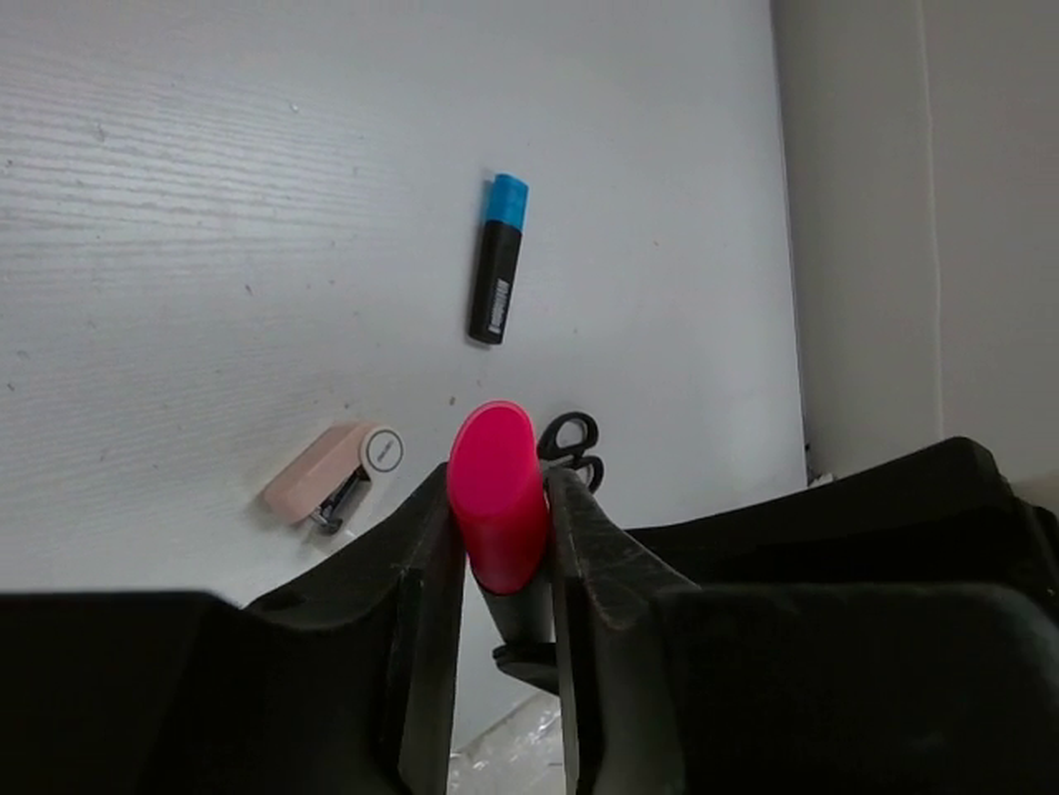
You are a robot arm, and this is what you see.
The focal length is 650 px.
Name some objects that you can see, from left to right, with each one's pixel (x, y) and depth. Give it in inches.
blue and black highlighter: [502, 232], 15.7 in
clear plastic bag: [522, 754], 16.6 in

